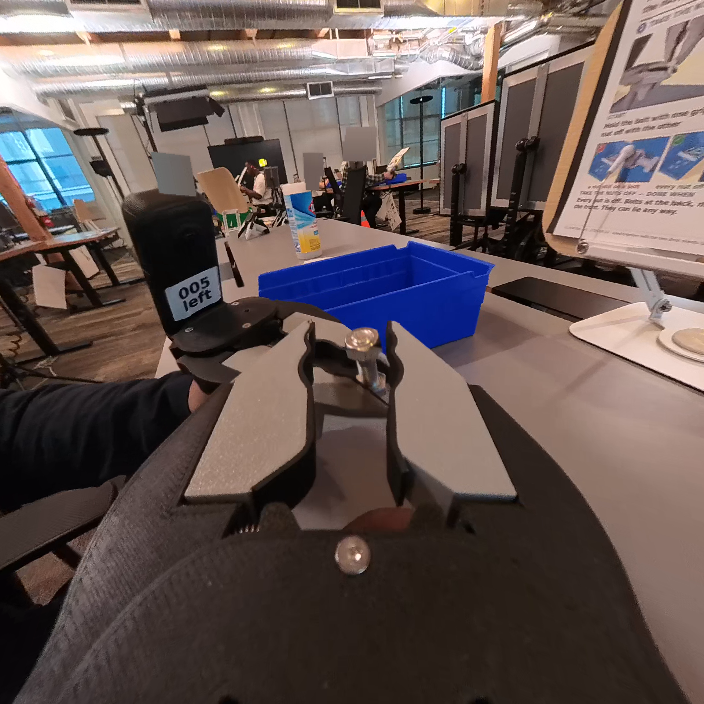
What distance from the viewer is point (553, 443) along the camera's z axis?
0.259m

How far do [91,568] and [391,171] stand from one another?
17.086 feet

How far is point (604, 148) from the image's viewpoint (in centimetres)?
30.5

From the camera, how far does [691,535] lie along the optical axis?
18.8cm

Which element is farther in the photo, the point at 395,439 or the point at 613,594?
the point at 395,439

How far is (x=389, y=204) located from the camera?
4.313 m

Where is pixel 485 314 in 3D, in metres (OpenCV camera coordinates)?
(0.216, -0.061, 0.477)

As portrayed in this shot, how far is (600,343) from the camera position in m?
0.368

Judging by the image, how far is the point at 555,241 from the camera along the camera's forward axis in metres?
0.364

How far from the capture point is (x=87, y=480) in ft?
0.915

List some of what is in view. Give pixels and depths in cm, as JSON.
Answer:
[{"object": "bin", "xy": [381, 301], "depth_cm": 33.5}]

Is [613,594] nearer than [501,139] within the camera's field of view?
Yes

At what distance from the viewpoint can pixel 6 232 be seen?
12.072ft

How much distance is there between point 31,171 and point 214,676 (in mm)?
7609

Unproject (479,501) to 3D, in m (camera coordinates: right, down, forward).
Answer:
(0.027, 0.032, 0.062)

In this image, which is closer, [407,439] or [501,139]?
[407,439]

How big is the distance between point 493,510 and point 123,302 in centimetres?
449.3

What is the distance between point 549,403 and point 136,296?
4.529m
